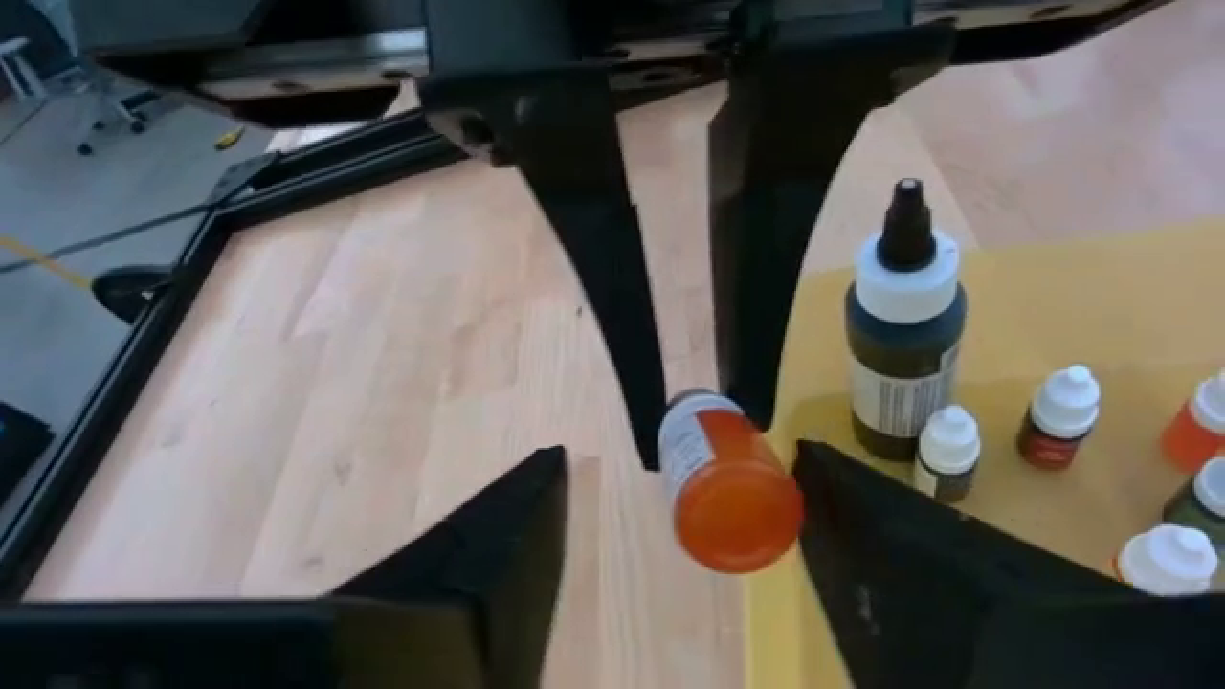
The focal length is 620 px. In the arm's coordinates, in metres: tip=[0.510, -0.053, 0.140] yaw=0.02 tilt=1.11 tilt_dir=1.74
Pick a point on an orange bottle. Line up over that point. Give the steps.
Orange bottle: pixel (734, 490)
Going straight down, the gripper lands at: (674, 458)
Gap right in the image ≈ 0.011 m
Gap up in the image ≈ -0.014 m
Image right, in the arm's axes = (cos(yaw), sin(yaw)) = (cos(0.02), sin(0.02)) = (1.000, 0.020)
Image up, in the arm's axes = (-sin(yaw), cos(yaw)) = (-0.020, 1.000)
Move = gap right · image right + gap up · image up = 0.011 · (1.000, 0.020) + (-0.014) · (-0.020, 1.000) = (0.011, -0.014) m
Target = tip + move = (0.510, -0.053) + (0.011, -0.014) = (0.521, -0.067) m
Distance to move = √(0.011² + (-0.014)²) = 0.018 m
Lined up to begin with (within 0.02 m)? 0.018 < 0.02, so yes
